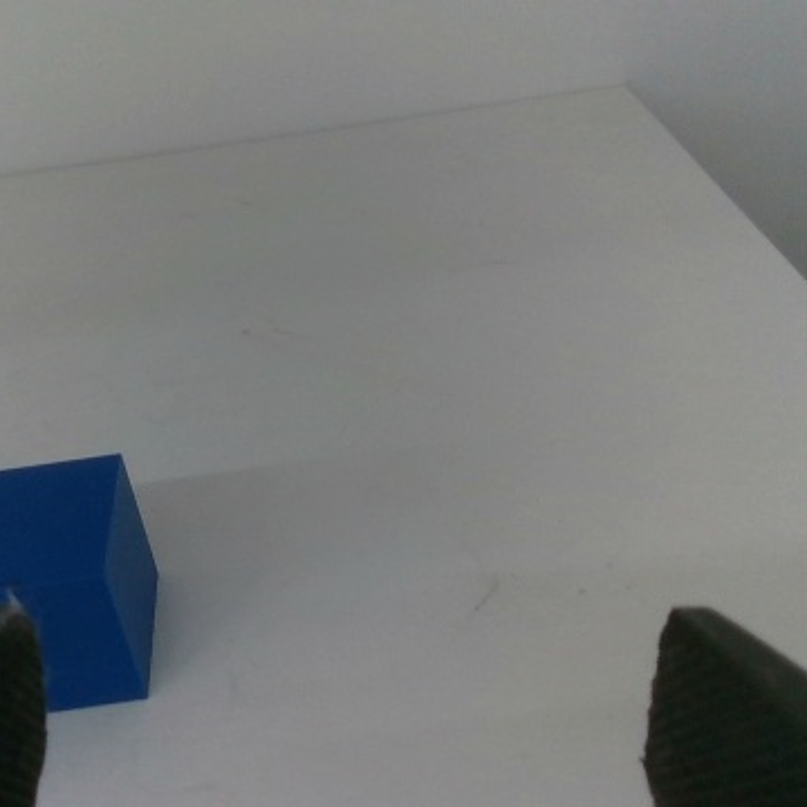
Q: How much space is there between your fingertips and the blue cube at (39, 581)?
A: 14.7 cm
